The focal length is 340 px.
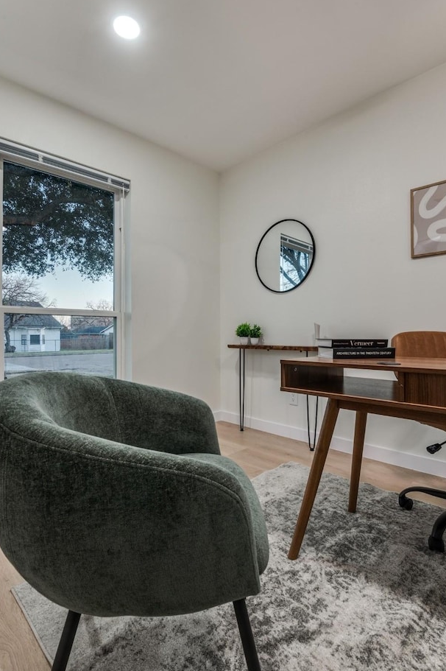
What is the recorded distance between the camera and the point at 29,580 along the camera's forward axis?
65 centimetres

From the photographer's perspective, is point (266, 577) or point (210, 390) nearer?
point (266, 577)

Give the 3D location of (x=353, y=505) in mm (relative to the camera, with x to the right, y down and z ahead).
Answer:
(634, 826, 1641)

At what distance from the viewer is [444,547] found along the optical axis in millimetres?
1347

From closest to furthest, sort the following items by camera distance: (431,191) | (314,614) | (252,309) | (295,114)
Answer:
1. (314,614)
2. (431,191)
3. (295,114)
4. (252,309)

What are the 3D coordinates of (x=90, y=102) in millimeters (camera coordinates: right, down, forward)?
(-947, -1661, 2450)

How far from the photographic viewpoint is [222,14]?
1780 millimetres

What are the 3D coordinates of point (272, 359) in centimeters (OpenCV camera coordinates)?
(45, 22, 307)

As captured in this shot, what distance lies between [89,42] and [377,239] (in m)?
2.14

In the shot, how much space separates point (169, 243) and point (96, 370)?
1281 millimetres

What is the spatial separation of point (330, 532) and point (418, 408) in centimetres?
80

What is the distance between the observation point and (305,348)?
8.51 feet

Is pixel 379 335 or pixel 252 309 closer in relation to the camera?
pixel 379 335

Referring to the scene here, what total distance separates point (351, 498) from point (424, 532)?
313mm

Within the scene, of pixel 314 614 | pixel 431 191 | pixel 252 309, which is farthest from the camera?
pixel 252 309

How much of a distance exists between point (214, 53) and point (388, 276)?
5.78ft

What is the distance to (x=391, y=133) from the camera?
2338 millimetres

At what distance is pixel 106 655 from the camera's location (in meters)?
0.91

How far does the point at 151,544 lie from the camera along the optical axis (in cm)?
59

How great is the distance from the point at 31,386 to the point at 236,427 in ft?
8.50

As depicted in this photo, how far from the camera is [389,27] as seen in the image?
1861mm

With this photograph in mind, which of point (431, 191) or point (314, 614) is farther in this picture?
point (431, 191)

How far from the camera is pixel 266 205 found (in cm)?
311
